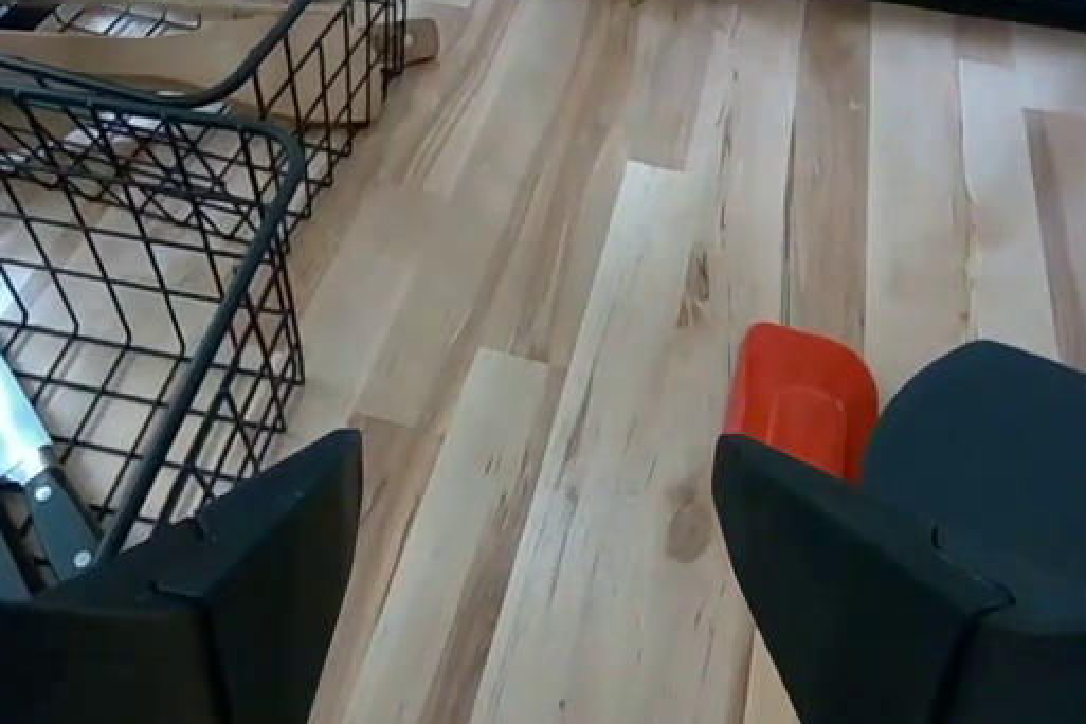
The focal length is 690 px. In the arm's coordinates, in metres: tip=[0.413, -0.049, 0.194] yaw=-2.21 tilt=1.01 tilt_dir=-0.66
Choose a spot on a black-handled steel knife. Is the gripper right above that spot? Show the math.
Black-handled steel knife: at (20, 456)
Spot straight below the gripper: (488, 705)
Error right in the image ≈ -0.197 m
Error up in the image ≈ 0.089 m
Image right, in the arm's axes = (cos(yaw), sin(yaw)) = (cos(-2.21), sin(-2.21)) = (-0.597, -0.803)
Image up, in the arm's axes = (-sin(yaw), cos(yaw)) = (0.803, -0.597)
Move = error right × image right + error up × image up = -0.197 × (-0.597, -0.803) + 0.089 × (0.803, -0.597) = (0.189, 0.105) m
Goal = tip + move = (0.413, -0.049) + (0.189, 0.105) = (0.602, 0.056) m
Distance to move = √(0.189² + 0.105²) = 0.216 m
Lined up (within 0.02 m)? 0.216 ≥ 0.02, so no
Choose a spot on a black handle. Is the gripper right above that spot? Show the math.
Black handle: at (66, 530)
Spot straight below the gripper: (488, 705)
Error right in the image ≈ -0.163 m
Error up in the image ≈ 0.056 m
Image right, in the arm's axes = (cos(yaw), sin(yaw)) = (cos(-2.21), sin(-2.21)) = (-0.597, -0.803)
Image up, in the arm's axes = (-sin(yaw), cos(yaw)) = (0.803, -0.597)
Move = error right × image right + error up × image up = -0.163 × (-0.597, -0.803) + 0.056 × (0.803, -0.597) = (0.142, 0.097) m
Goal = tip + move = (0.413, -0.049) + (0.142, 0.097) = (0.555, 0.048) m
Distance to move = √(0.142² + 0.097²) = 0.172 m
Lined up (within 0.02 m)? 0.172 ≥ 0.02, so no
